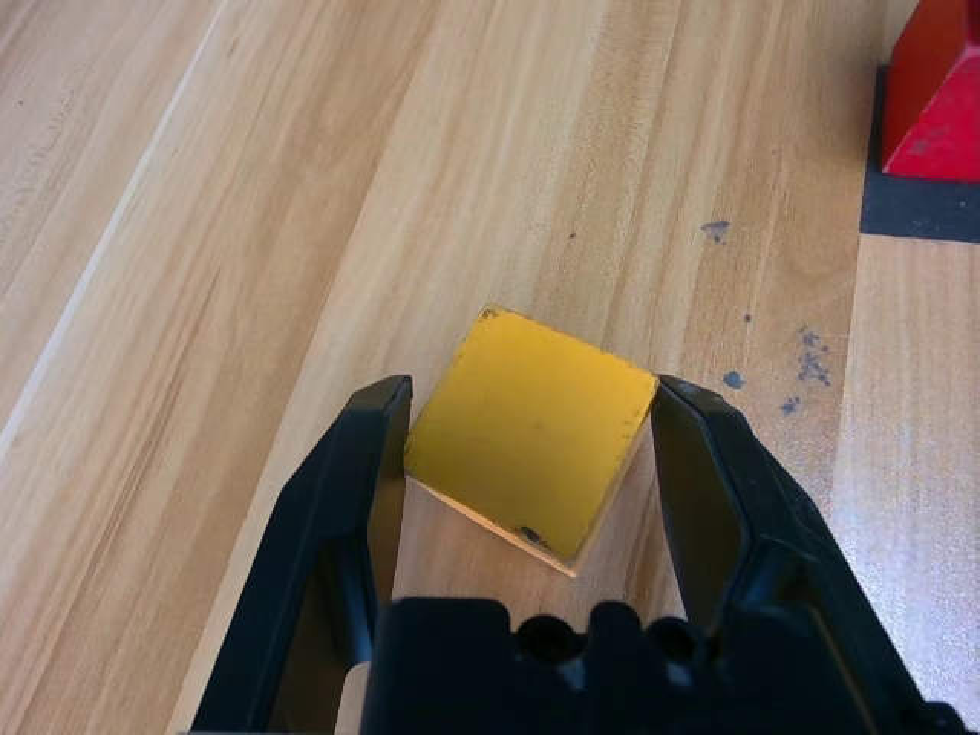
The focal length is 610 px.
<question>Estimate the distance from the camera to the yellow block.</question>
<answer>Approx. 11.5 cm.</answer>
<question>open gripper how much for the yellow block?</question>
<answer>Approx. 4.1 cm.</answer>
